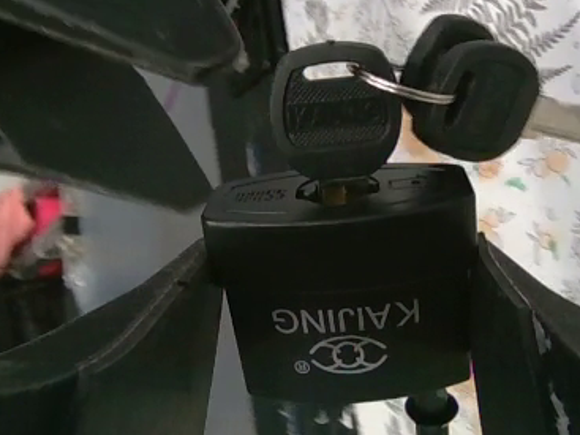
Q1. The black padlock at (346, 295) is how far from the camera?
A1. 5.0 in.

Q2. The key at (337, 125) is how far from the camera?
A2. 4.9 in.

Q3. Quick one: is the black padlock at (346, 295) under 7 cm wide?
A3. yep

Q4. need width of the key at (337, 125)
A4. Roughly 1.0 in.

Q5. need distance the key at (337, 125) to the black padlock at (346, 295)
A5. About 1.4 in.

